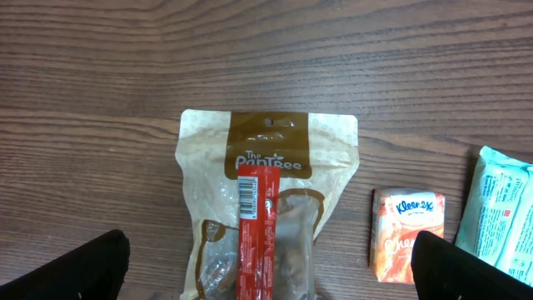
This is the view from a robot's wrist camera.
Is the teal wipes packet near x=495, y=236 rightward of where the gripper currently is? Yep.
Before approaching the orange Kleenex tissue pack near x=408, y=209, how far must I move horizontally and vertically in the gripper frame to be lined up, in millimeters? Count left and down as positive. [-115, 66]
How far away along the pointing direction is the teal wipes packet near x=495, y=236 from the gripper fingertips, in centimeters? 9.5
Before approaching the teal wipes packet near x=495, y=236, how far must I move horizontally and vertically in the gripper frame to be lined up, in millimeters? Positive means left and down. [-186, 87]
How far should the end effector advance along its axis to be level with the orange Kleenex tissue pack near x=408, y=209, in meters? 0.104
